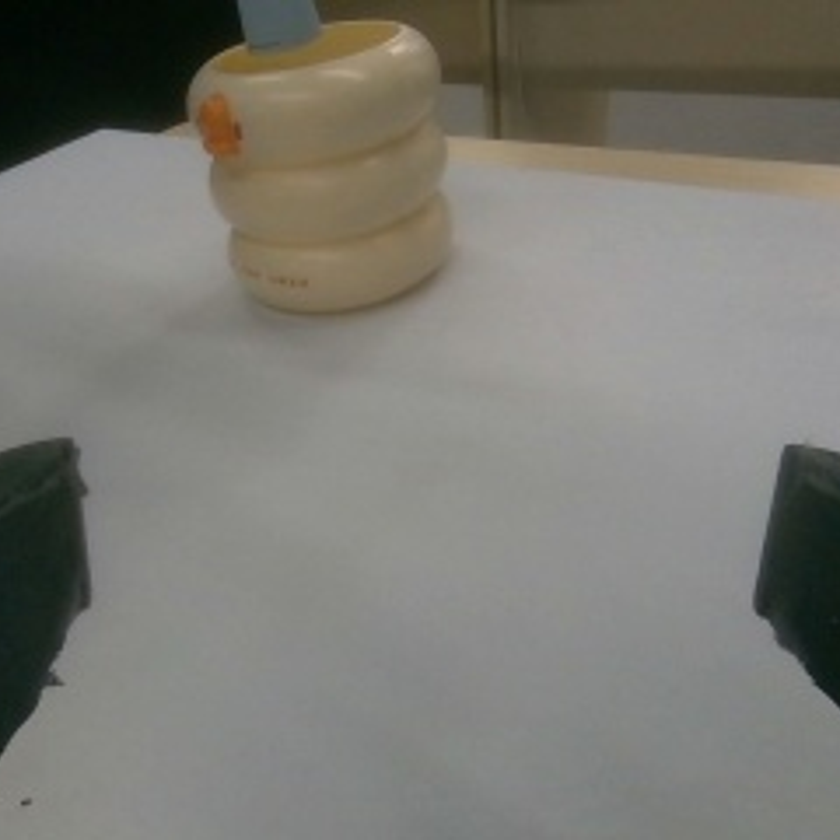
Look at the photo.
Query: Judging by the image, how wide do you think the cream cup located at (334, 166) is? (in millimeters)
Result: 98 millimeters.
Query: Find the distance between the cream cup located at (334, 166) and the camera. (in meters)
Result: 0.289 meters.
